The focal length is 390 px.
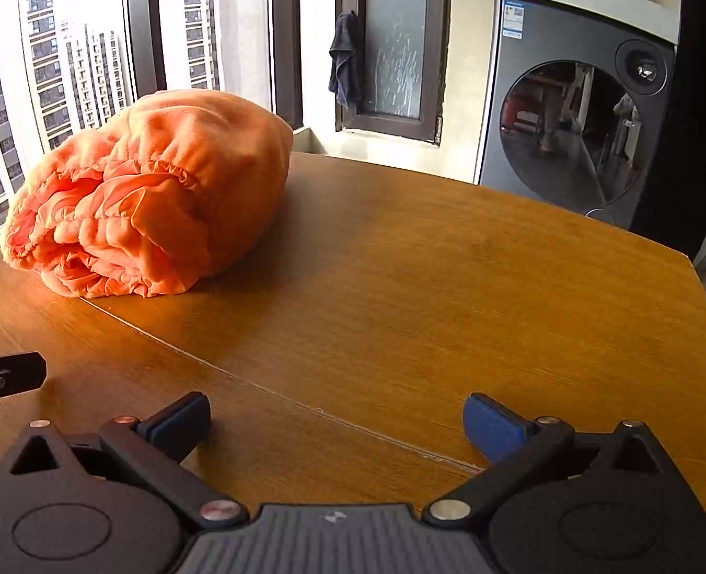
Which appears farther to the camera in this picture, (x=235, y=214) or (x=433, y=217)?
(x=433, y=217)

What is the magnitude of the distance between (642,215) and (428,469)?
4.967 feet

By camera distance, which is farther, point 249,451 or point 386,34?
point 386,34

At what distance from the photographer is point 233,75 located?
5.205 ft

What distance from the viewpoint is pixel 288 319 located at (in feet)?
0.648

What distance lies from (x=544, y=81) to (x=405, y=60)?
1.805 feet

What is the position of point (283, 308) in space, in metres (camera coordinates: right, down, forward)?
(-0.037, 0.011, 0.204)

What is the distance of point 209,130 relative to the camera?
0.185 meters

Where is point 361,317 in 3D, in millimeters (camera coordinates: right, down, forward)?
(4, 16, 200)

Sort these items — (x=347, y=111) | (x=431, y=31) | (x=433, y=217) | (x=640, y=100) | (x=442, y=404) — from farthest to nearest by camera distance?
(x=347, y=111), (x=431, y=31), (x=640, y=100), (x=433, y=217), (x=442, y=404)

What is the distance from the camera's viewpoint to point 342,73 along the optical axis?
138.3 centimetres

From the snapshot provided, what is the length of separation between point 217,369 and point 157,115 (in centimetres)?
13.9

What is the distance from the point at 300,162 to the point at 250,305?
217mm

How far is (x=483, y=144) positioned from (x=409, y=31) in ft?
1.738

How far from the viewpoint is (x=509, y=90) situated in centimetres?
114.5

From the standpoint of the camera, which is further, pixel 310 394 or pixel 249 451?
pixel 310 394

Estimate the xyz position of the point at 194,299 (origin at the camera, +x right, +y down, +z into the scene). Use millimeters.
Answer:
(-88, 7, 205)

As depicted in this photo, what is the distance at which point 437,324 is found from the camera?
19.7 cm

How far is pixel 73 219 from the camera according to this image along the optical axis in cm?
16.3

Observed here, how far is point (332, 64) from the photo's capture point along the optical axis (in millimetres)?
1372

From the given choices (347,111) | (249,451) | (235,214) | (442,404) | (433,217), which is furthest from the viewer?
(347,111)

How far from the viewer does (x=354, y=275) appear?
8.99 inches

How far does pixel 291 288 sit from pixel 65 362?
0.133 meters
